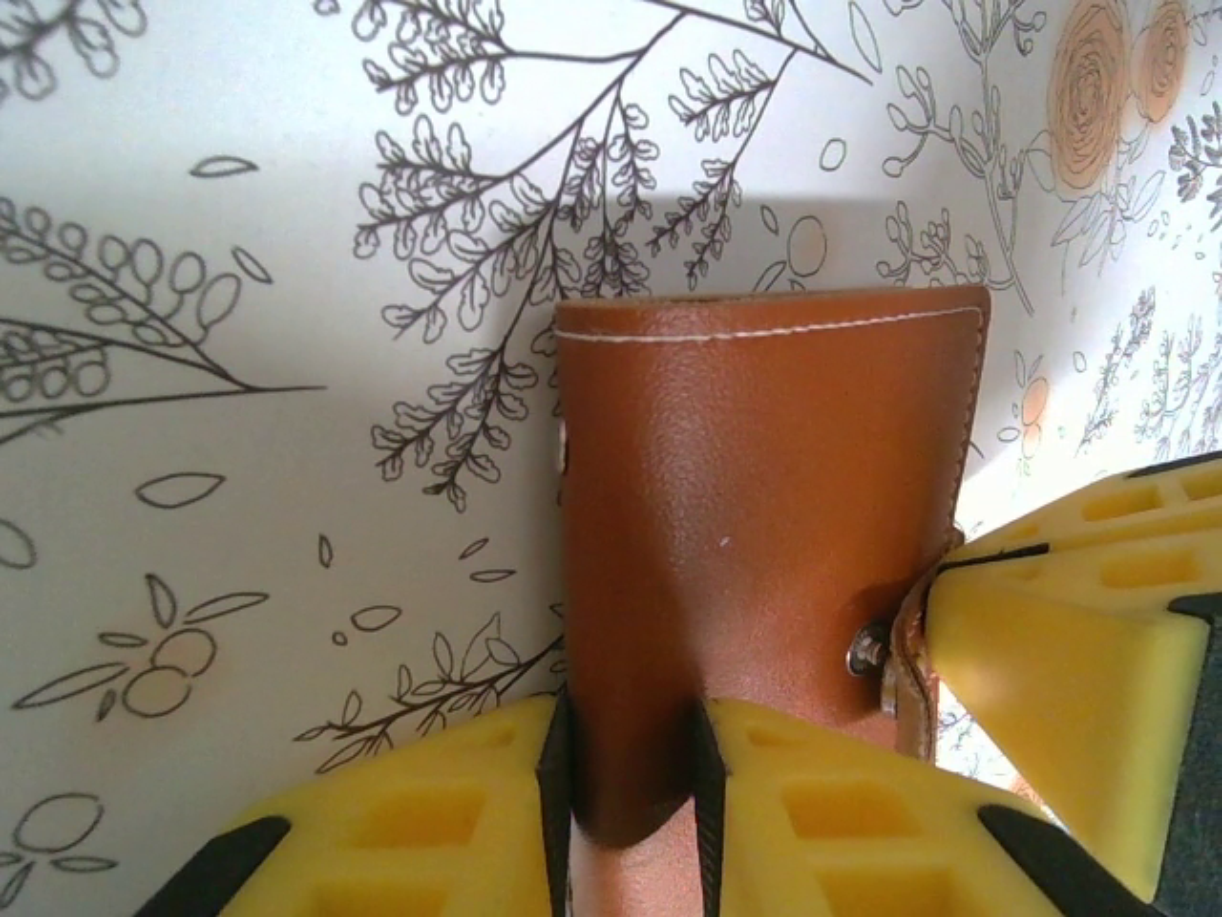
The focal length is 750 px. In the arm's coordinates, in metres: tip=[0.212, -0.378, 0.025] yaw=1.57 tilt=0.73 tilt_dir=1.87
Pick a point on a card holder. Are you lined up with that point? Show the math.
Card holder: at (764, 554)
Where the gripper would land if lowered straight down: (631, 732)
Offset right in the picture ≈ 0.014 m
Offset up in the picture ≈ 0.022 m
Picture right, in the arm's axes = (cos(yaw), sin(yaw)) = (cos(1.57), sin(1.57)) = (0.001, 1.000)
Picture up, in the arm's axes = (-sin(yaw), cos(yaw)) = (-1.000, 0.001)
Move = offset right × picture right + offset up × picture up = 0.014 × (0.001, 1.000) + 0.022 × (-1.000, 0.001) = (-0.022, 0.014) m
New position = tip + move = (0.212, -0.378) + (-0.022, 0.014) = (0.190, -0.364) m
Distance to move = √((-0.022)² + 0.014²) = 0.026 m
Lined up (within 0.02 m)? 0.026 ≥ 0.02, so no
